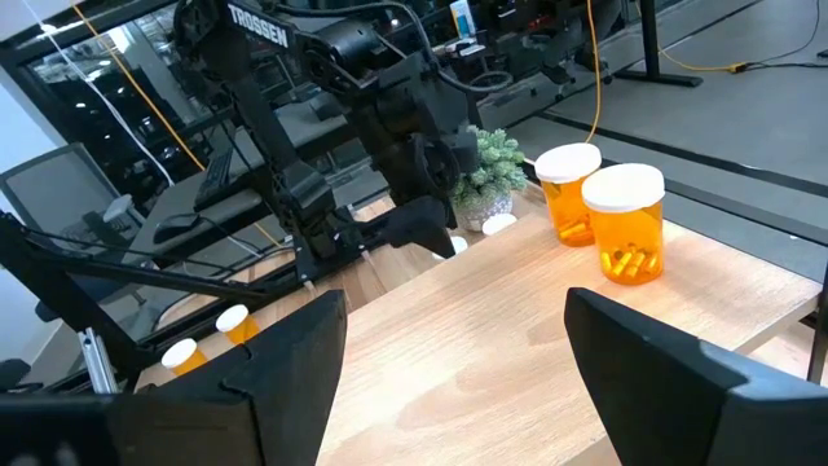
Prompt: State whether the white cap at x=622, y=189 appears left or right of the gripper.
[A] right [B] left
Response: A

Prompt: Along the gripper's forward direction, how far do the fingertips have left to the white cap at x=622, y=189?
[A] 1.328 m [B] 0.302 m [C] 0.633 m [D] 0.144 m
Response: D

